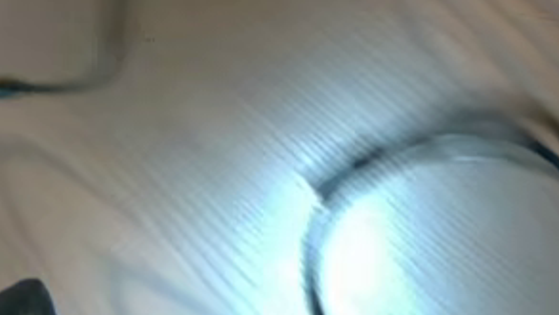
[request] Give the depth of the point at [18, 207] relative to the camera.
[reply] 0.417 m
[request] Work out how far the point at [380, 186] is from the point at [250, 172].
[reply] 0.072 m
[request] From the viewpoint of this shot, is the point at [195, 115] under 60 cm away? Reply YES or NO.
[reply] YES
